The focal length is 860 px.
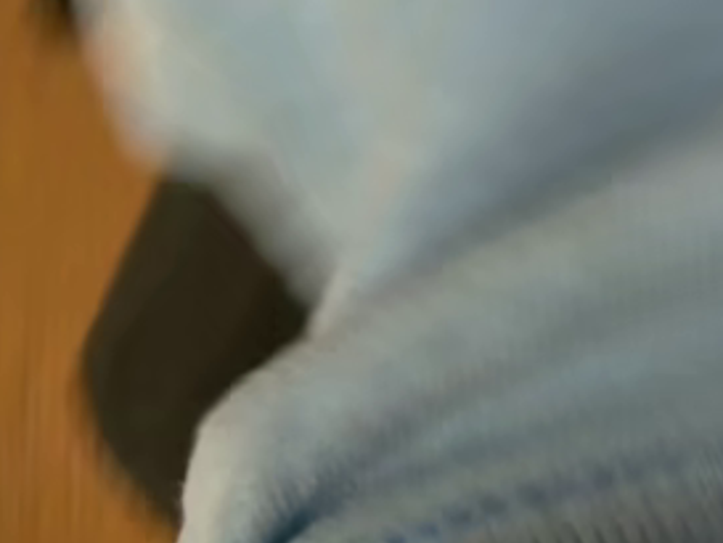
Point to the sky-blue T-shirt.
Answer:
(621,374)

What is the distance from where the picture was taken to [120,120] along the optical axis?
0.257 meters

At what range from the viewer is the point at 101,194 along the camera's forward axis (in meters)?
0.266

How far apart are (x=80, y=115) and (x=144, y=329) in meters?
0.077

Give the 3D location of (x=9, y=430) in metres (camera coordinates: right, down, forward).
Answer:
(-0.136, 0.061, 0.317)

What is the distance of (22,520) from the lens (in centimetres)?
31.9

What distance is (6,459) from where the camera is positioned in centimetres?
32.1

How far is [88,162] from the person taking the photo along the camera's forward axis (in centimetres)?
26.8

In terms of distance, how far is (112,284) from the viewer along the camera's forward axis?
262 millimetres

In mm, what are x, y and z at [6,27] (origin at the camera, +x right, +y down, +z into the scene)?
(-122, -84, 287)

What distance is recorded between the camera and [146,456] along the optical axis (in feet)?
0.797

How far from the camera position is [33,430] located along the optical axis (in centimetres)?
30.6
